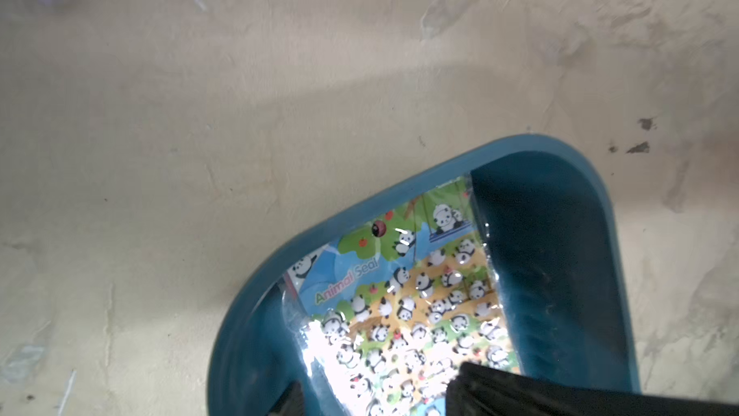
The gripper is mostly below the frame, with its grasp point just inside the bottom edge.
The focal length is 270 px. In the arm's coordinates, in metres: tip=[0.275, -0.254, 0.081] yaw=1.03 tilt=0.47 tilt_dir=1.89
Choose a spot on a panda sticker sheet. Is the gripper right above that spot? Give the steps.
Panda sticker sheet: at (395, 292)
Spot straight below the gripper: (347, 331)
Gap right in the image ~ 0.027 m
Gap up in the image ~ 0.017 m
Image right, in the arm's axes = (cos(yaw), sin(yaw)) = (cos(1.03), sin(1.03)) = (0.515, 0.857)
Image up, in the arm's axes = (-sin(yaw), cos(yaw)) = (-0.857, 0.515)
Move = gap right * image right + gap up * image up = 0.027 * (0.515, 0.857) + 0.017 * (-0.857, 0.515) = (-0.001, 0.032) m
New position = tip + move = (0.275, -0.254) + (-0.001, 0.032) = (0.274, -0.222) m
Distance to move = sqrt((-0.001)**2 + 0.032**2) = 0.032 m
Lined up (within 0.02 m)? 0.032 >= 0.02, so no
